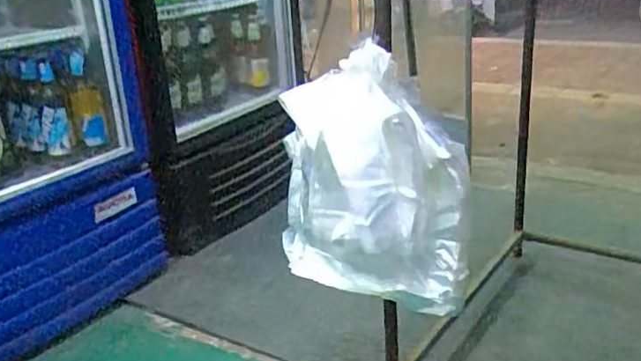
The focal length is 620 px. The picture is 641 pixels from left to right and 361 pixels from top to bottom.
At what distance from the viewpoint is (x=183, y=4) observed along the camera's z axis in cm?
144.4

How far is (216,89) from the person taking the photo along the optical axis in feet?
5.599

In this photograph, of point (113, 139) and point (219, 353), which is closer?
point (219, 353)

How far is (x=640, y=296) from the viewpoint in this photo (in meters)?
1.334

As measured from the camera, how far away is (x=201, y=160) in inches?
64.47

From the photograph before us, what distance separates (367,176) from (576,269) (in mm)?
925

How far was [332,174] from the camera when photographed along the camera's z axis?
79.2 centimetres

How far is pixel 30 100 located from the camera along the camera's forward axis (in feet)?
4.206

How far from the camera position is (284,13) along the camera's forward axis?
190.6 centimetres

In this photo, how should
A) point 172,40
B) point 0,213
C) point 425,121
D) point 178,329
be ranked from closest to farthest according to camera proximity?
point 425,121, point 0,213, point 178,329, point 172,40

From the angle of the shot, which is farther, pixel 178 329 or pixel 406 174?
pixel 178 329

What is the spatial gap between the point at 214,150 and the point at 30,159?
0.438 meters

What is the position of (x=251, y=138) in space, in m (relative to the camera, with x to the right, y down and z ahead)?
(-0.170, -0.104, 1.543)

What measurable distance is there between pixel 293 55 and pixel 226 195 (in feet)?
2.045

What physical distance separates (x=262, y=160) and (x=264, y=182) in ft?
0.247

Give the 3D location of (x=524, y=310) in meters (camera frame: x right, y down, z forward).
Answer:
(0.471, 0.301, 1.435)

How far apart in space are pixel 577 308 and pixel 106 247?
106.0 cm

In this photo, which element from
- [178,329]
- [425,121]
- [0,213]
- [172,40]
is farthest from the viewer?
[172,40]

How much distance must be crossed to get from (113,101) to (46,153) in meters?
0.190

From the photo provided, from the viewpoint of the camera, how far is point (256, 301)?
1.478 meters

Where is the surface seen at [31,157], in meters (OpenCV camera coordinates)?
(-0.621, -0.050, 1.342)

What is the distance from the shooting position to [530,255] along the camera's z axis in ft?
4.993

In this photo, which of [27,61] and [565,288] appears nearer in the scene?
[27,61]
